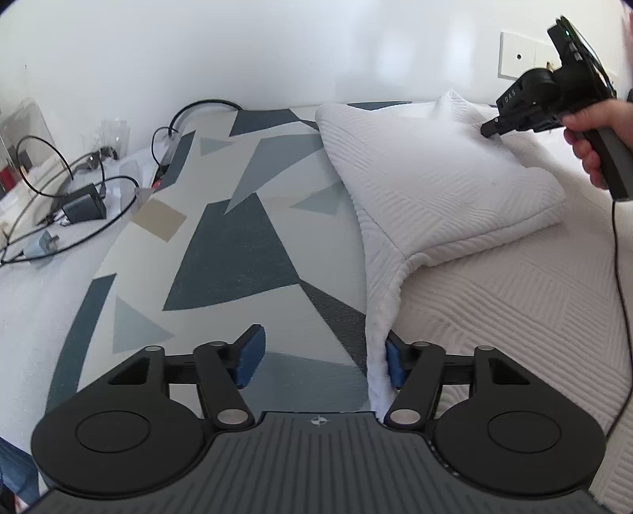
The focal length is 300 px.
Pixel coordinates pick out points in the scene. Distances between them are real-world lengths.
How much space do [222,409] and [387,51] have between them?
50.9 cm

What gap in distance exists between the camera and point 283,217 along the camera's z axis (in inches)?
10.04

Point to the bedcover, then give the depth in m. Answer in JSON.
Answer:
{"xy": [237, 253], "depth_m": 0.234}

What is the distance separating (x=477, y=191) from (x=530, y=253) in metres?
0.069

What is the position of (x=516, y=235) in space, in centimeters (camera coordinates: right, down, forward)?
(15.5, -1.9, 19.2)

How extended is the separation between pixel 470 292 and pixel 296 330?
4.52 inches

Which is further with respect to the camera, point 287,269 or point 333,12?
point 333,12

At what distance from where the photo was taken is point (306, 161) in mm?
315

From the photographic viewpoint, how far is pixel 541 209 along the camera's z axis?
193 mm

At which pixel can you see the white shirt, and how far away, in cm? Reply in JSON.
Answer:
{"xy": [443, 190], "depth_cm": 22.3}

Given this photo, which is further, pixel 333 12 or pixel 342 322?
pixel 333 12

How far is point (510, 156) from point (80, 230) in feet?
1.685

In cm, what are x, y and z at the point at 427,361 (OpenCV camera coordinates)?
(3.5, 3.2, 8.6)

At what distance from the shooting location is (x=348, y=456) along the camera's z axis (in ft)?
0.160

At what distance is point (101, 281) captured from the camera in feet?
0.691

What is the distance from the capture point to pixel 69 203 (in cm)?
29.3

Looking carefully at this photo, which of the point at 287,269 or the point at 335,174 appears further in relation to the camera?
the point at 335,174

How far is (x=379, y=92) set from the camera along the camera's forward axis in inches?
17.04

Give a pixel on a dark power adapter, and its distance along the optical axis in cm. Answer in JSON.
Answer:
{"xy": [85, 208], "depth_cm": 30.5}

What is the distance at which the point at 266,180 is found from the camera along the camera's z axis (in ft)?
0.986
